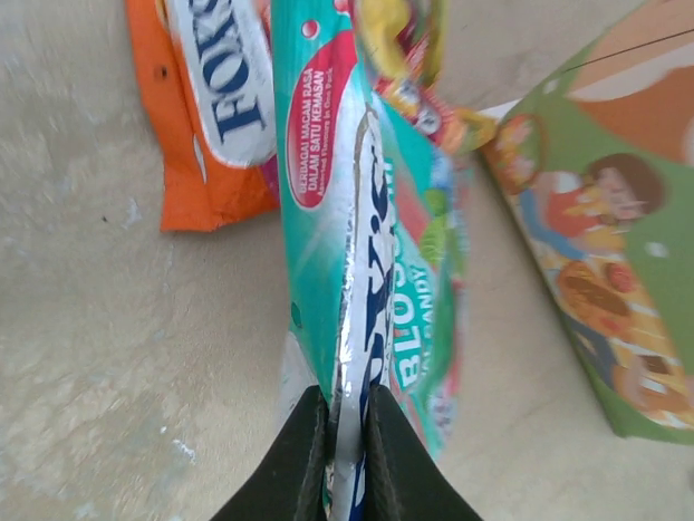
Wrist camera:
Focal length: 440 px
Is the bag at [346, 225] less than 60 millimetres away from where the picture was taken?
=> No.
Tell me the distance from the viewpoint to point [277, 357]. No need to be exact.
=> 191 millimetres.
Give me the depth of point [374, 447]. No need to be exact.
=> 66 millimetres.
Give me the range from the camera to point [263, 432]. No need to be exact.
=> 183 millimetres.
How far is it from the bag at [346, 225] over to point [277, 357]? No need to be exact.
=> 130 millimetres.
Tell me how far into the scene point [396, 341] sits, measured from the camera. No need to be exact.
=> 106 millimetres.
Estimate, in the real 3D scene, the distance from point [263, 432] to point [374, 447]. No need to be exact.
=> 131 millimetres.
